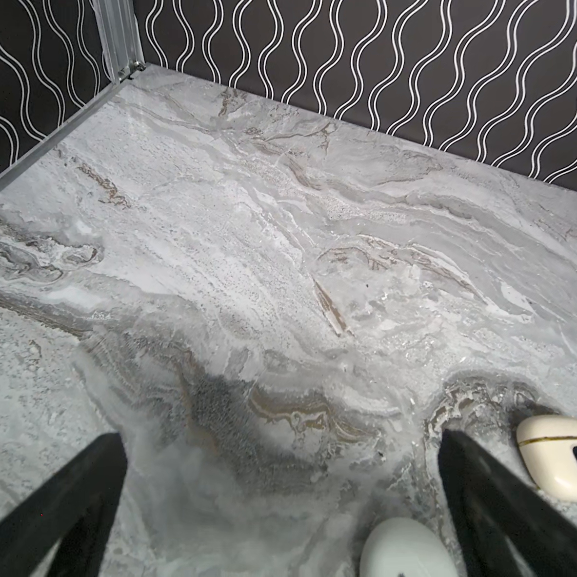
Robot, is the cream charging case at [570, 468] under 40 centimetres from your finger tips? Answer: yes
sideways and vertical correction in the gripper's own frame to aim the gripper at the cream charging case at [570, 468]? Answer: right by 17.6 centimetres, down by 10.5 centimetres
